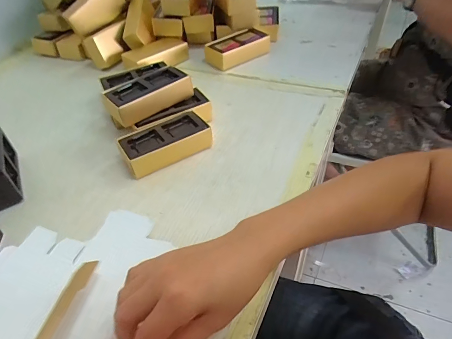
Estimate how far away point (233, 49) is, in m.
0.61
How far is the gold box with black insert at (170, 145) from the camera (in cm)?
44.4
